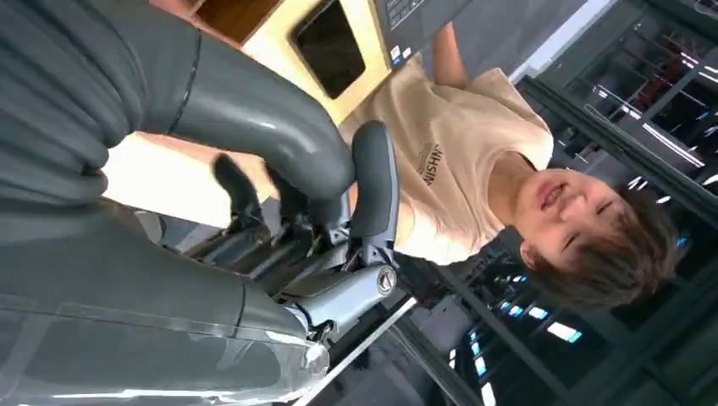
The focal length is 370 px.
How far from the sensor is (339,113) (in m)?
0.660

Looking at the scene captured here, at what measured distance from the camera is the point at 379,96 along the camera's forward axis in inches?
32.21

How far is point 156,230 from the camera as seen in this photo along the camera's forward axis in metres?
1.769

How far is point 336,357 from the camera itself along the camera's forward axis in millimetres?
1015
